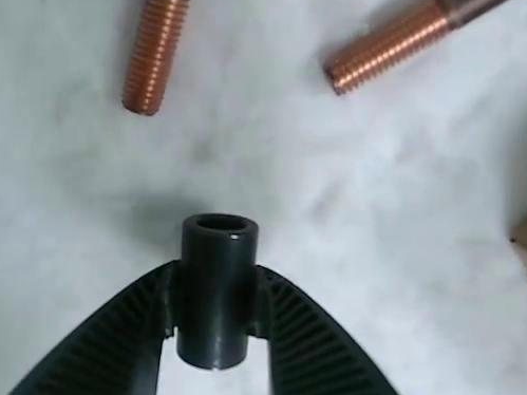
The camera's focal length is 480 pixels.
The width across the black sleeve works out to 0.020 m.
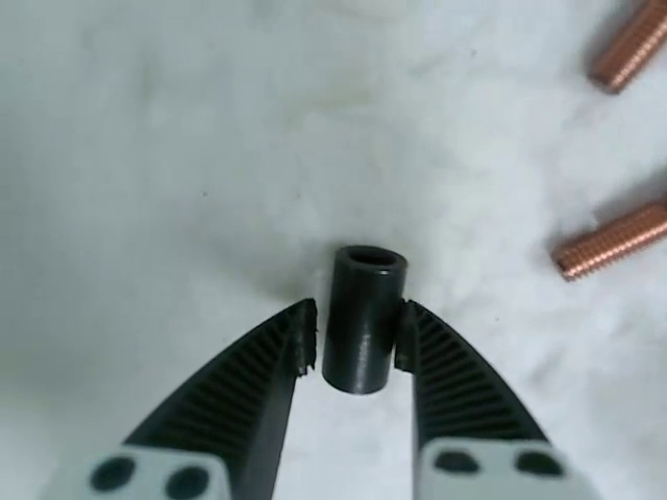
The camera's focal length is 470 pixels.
The width across the upright black sleeve works out to 0.019 m.
